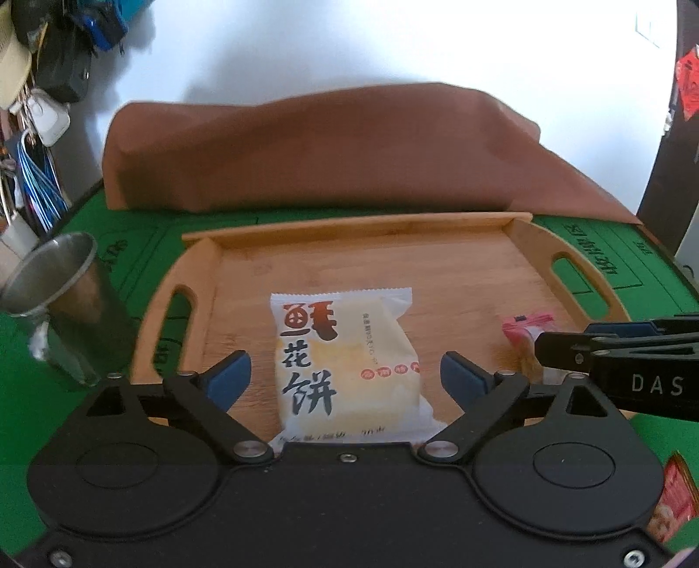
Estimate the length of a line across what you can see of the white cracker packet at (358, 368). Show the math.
Physical span ≈ 7.9 cm
Edges: (275, 373), (419, 366)
Span in the image = √((419 − 275)² + (373 − 366)²) = 144 px
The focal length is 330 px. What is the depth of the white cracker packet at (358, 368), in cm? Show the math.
Distance from the camera = focal length × physical span ÷ span in the image = 330 × 7.9 ÷ 144 = 18.1 cm
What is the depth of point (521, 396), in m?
0.079
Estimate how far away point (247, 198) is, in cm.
36.5
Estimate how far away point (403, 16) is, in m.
0.603
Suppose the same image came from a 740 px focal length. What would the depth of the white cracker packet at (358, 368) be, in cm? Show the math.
Distance from the camera = focal length × physical span ÷ span in the image = 740 × 7.9 ÷ 144 = 40.6 cm
